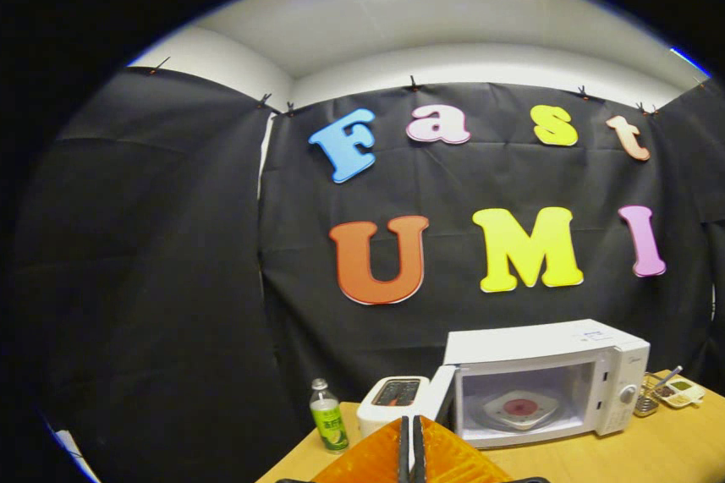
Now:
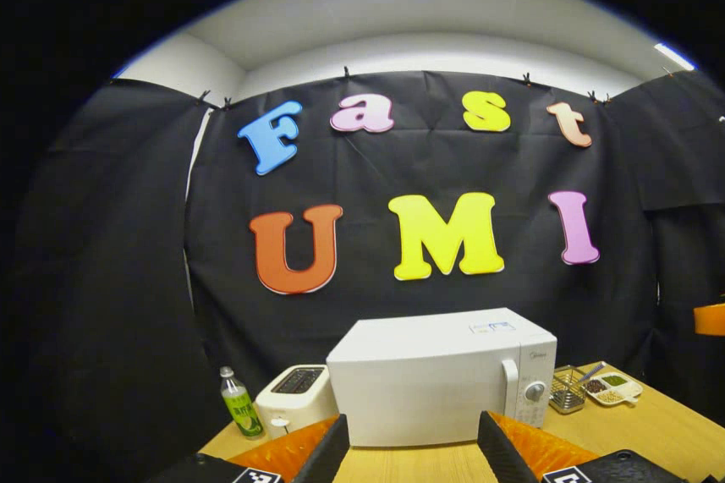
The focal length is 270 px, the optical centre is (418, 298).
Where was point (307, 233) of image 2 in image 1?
[392, 244]
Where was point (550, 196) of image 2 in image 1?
[620, 211]
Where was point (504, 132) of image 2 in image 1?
[573, 146]
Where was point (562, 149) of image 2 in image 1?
[626, 163]
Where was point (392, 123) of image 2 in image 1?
[469, 136]
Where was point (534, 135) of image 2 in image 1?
[599, 150]
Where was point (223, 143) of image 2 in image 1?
[293, 148]
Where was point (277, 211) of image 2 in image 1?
[360, 220]
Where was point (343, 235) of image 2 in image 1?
[429, 246]
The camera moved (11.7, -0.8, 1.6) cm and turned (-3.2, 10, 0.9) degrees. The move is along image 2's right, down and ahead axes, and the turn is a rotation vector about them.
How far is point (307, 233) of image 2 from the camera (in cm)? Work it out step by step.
Same point in image 1: (392, 244)
Lens distortion: too large to triangulate
Depth ~ 73.9 cm
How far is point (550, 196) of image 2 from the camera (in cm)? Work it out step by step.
Same point in image 1: (620, 211)
Lens distortion: too large to triangulate
Depth ~ 77.4 cm
